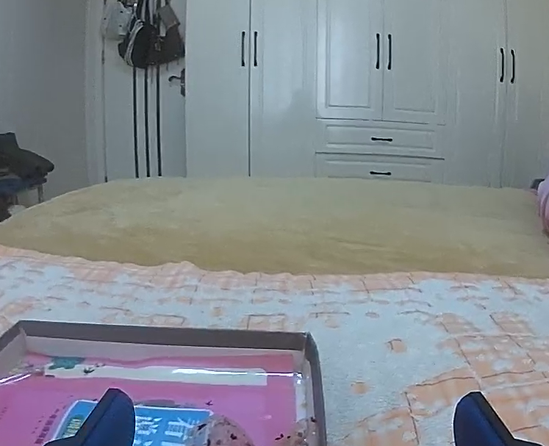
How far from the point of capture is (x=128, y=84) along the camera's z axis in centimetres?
322.5

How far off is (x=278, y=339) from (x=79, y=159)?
10.814 ft

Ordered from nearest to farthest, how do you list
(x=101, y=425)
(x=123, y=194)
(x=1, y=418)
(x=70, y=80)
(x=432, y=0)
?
(x=101, y=425) < (x=1, y=418) < (x=123, y=194) < (x=432, y=0) < (x=70, y=80)

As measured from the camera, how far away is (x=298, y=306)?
0.531m

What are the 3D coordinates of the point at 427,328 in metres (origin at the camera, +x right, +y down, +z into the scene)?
(0.170, 0.115, 0.471)

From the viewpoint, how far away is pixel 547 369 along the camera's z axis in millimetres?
372

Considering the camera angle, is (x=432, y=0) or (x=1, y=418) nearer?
(x=1, y=418)

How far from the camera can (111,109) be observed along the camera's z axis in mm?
3289

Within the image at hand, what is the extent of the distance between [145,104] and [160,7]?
0.753 m

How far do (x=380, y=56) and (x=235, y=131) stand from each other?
3.241 feet

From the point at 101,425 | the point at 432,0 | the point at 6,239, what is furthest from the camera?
the point at 432,0

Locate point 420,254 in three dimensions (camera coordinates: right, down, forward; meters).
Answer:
(0.261, 0.053, 0.777)

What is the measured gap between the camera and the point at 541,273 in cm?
68.0

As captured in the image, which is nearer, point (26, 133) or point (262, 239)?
point (262, 239)

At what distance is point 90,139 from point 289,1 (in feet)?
6.124

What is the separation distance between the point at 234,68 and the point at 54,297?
2.332 m

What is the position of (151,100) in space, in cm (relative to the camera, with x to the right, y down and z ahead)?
(-92.2, -93.3, 322.3)

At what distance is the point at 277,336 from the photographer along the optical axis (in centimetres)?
40.1

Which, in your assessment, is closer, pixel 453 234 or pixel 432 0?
pixel 453 234

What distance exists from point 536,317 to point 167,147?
307.7cm

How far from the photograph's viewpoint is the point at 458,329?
0.469 meters

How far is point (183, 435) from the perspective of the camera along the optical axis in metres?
0.305

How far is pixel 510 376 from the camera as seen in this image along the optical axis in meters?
0.366
